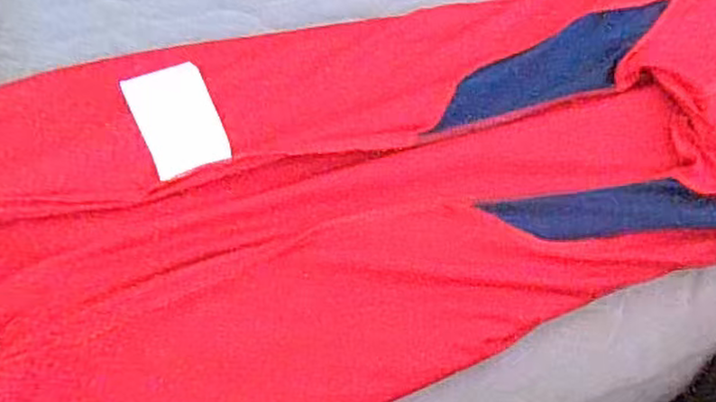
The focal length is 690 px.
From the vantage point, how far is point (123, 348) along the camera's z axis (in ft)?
1.210

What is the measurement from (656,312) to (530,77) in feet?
0.522

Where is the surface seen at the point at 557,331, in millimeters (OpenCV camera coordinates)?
(112, 73, 371)

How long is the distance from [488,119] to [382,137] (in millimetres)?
64

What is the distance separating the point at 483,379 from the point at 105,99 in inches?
10.10

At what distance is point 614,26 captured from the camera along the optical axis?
1.360 ft

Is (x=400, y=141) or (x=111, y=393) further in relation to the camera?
(x=400, y=141)

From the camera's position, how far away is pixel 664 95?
0.394 meters

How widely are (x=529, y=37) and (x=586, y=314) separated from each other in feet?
0.573

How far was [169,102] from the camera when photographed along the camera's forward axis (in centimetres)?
41.0

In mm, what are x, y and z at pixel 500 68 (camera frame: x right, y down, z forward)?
(88, -80, 409)

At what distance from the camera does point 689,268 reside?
1.234 feet

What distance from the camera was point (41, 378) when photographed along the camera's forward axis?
354 mm

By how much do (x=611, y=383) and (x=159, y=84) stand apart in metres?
0.311

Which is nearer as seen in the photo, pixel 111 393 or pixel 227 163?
pixel 111 393

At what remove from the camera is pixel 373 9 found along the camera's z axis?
467mm

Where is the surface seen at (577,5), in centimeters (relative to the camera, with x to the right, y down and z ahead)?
(14.2, -12.5, 42.9)

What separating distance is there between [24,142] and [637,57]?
0.352 meters

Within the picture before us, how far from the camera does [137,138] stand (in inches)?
15.98

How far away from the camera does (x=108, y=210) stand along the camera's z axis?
1.290 ft
